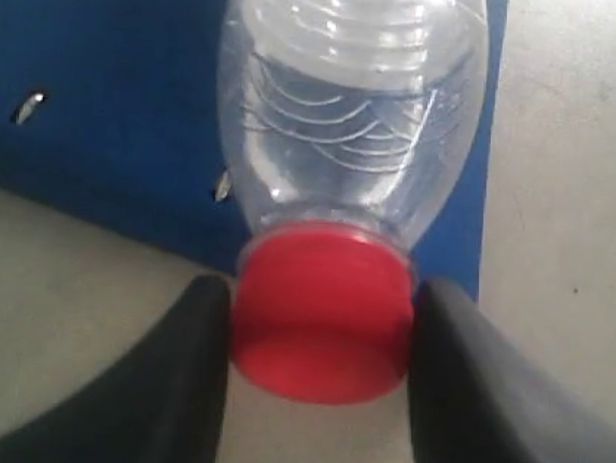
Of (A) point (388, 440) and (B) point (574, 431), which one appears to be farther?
(A) point (388, 440)

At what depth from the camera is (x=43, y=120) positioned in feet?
0.574

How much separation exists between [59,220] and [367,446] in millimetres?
94

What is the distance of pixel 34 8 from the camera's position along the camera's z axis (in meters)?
0.191

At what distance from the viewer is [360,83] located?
129mm

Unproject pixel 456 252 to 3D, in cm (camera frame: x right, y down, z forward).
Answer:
(3.7, 0.5, 18.3)

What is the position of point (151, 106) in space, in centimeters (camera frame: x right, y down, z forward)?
(-4.0, -3.1, 18.2)

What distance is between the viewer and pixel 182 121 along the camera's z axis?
0.182m

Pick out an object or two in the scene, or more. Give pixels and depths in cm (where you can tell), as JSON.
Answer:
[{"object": "binder", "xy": [83, 36], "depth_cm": 19.0}, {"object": "clear bottle", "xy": [361, 67]}, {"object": "red cap", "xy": [322, 331]}]

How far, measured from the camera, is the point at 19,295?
176mm

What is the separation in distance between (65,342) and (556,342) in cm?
12.6

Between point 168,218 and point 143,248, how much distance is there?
0.018 metres

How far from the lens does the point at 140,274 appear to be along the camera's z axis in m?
0.184

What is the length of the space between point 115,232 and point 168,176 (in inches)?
0.95

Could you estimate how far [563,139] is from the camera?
9.33 inches

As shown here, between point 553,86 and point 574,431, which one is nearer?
point 574,431

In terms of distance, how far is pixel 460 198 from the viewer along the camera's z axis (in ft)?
0.625

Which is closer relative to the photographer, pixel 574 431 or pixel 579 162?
pixel 574 431
